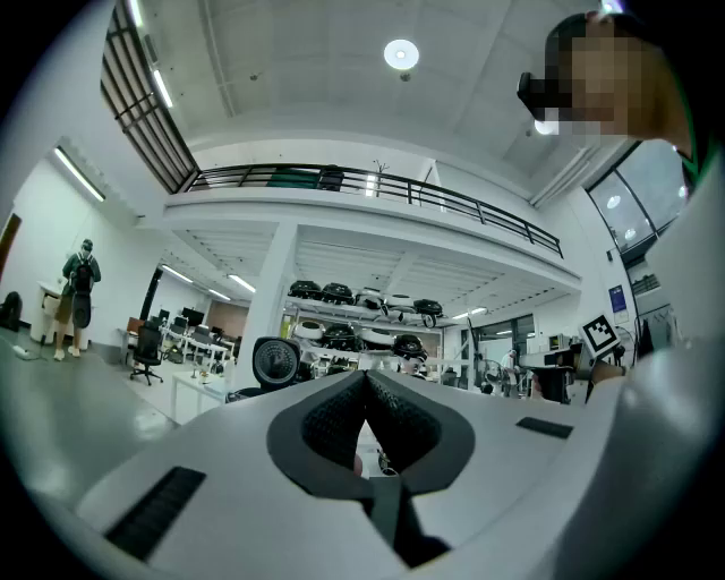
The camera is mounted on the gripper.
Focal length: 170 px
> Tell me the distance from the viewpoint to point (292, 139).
approximately 9 feet
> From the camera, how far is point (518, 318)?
approximately 14 feet
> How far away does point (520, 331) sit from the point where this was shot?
approximately 14 feet
